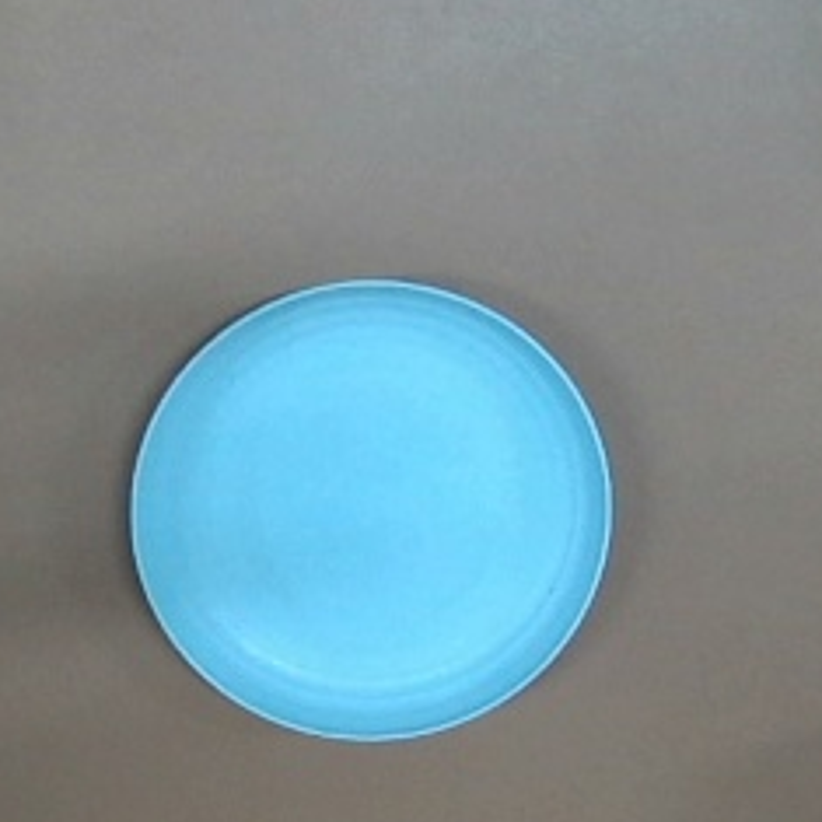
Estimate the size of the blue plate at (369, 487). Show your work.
True size ~ 20.0 cm
Edge pixels: (134, 510), (610, 510)
Size in pixels = 610 - 134 = 476 px
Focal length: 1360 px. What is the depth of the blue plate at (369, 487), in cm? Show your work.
Depth = focal length * true size / size in pixels = 1360 * 20.0 / 476 = 57.1 cm
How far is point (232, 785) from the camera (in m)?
0.615
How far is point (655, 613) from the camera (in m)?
0.596
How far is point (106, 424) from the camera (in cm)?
56.7
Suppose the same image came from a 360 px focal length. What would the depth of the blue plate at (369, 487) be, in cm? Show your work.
Depth = focal length * true size / size in pixels = 360 * 20.0 / 476 = 15.1 cm
